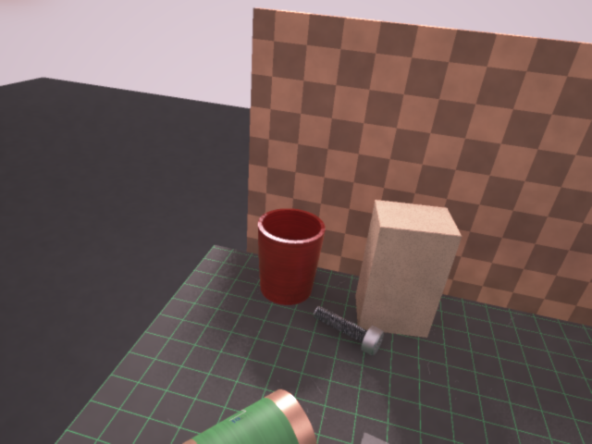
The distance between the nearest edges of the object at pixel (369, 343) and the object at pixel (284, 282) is 3.2 cm.
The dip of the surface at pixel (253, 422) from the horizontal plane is 9 deg.
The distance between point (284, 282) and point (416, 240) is 16.9 cm.
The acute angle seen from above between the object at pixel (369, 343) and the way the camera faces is 59 deg.
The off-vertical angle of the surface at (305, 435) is 46 deg.
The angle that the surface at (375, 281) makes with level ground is 90 deg.
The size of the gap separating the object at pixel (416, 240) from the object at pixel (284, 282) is 5.4 cm.
